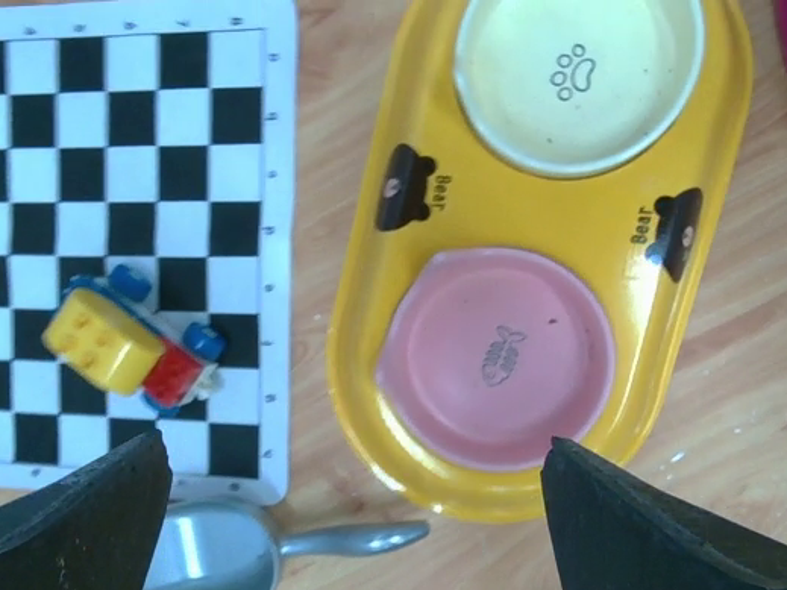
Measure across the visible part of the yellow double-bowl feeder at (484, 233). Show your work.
Real span: about 20.8 cm
Opposite edges: (359, 205), (697, 282)
Span in the image = sqrt((697 - 359)^2 + (282 - 205)^2) = 347 px
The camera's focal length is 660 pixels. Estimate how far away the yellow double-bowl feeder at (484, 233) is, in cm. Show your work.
Distance from the camera = focal length * real span / span in the image = 660 * 20.8 / 347 = 39.6 cm
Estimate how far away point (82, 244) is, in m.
0.453
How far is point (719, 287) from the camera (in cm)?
39.4
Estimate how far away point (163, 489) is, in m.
0.145
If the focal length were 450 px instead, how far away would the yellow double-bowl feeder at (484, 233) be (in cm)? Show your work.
Distance from the camera = focal length * real span / span in the image = 450 * 20.8 / 347 = 27.0 cm
